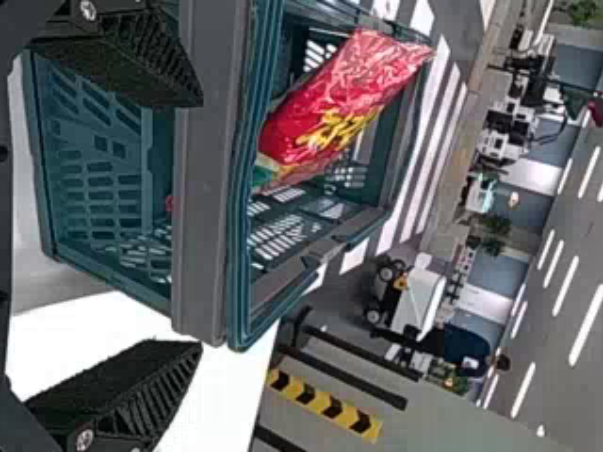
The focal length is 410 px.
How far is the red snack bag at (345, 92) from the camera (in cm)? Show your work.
Real span ≈ 14.1 cm
Endpoints: (271, 167), (398, 41)
Span in pixels = √((398 − 271)² + (167 − 41)²) = 179 px
Distance = focal length × real span / span in pixels = 410 × 14.1 / 179 = 32.3 cm
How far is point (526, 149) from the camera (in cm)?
978.7
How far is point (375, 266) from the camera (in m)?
4.399
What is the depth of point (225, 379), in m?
0.583
